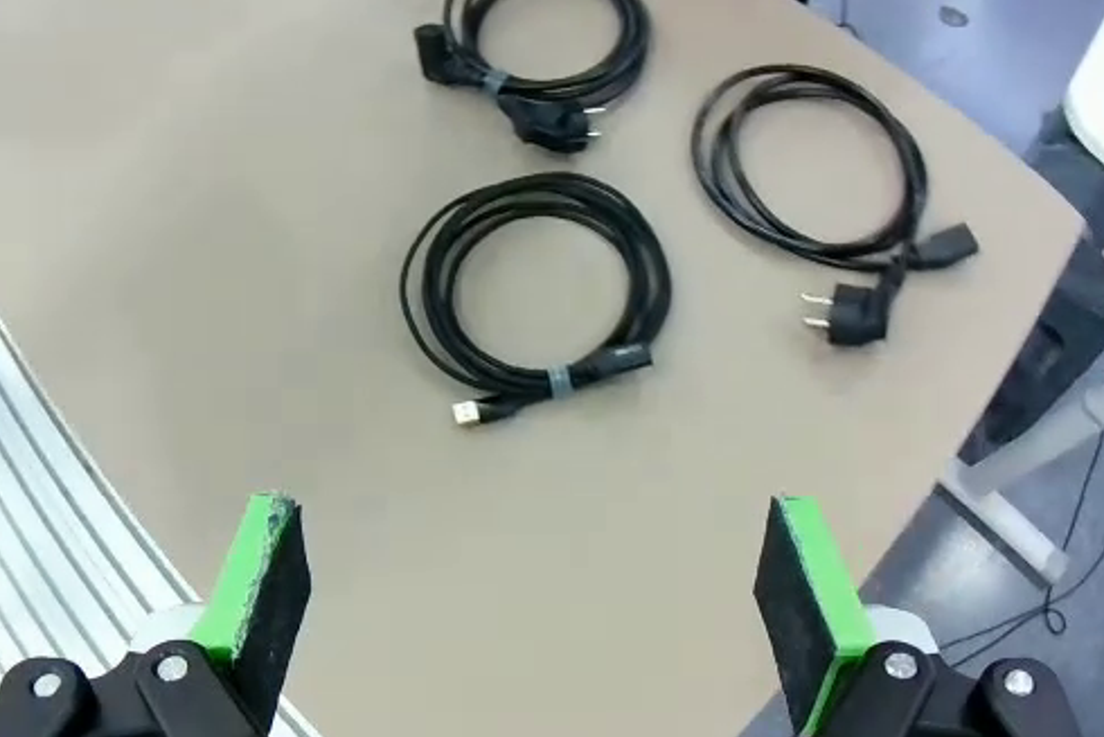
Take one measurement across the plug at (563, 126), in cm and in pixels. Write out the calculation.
Physical size ≈ 5.1 cm
Opposite edges: (515, 124), (594, 128)
Size in the image = sqrt((594 - 515)^2 + (128 - 124)^2) = 79 px
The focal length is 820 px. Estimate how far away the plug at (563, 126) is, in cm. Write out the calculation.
Depth = focal length * physical size / size in the image = 820 * 5.1 / 79 = 52.9 cm
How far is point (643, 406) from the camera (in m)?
0.463
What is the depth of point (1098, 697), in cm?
111.7
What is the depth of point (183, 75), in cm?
58.5
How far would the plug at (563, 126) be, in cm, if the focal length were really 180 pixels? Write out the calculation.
Depth = focal length * physical size / size in the image = 180 * 5.1 / 79 = 11.6 cm
